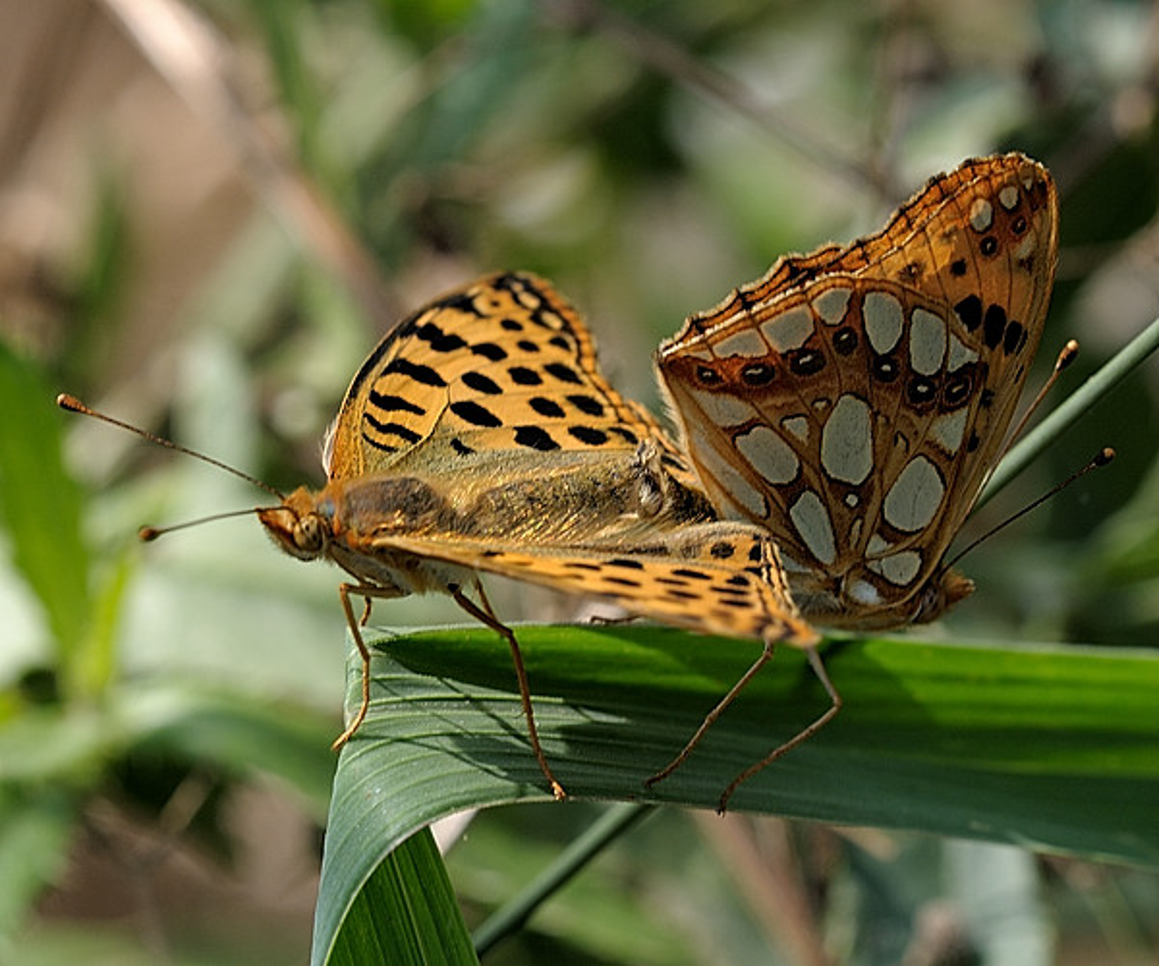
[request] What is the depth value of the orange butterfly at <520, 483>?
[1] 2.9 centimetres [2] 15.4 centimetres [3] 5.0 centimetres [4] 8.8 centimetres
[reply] 4
